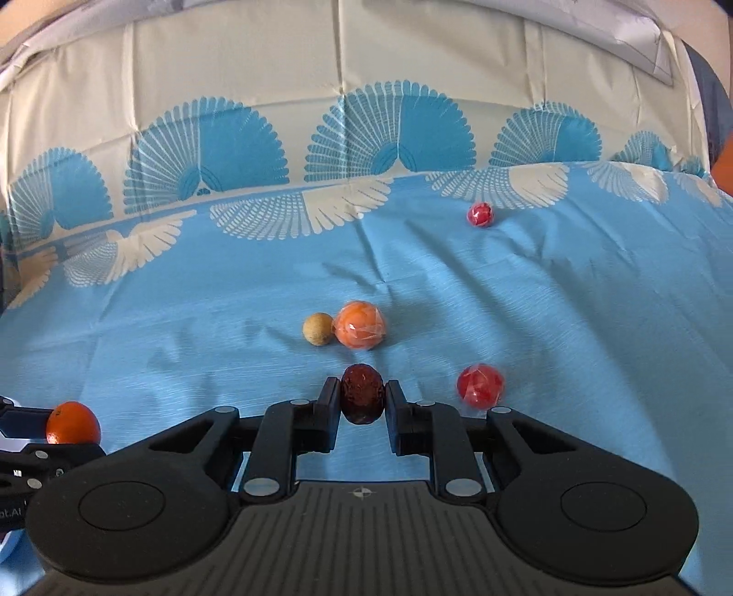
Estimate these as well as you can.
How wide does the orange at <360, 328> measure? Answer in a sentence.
The orange at <360, 328> is roughly 38 mm across.
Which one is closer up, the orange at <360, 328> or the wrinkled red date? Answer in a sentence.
Of the orange at <360, 328> and the wrinkled red date, the one in front from the camera's view is the wrinkled red date.
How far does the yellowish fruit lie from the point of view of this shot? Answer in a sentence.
In this image, the depth of the yellowish fruit is roughly 261 mm.
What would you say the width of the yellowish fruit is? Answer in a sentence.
In reality, the yellowish fruit is 23 mm wide.
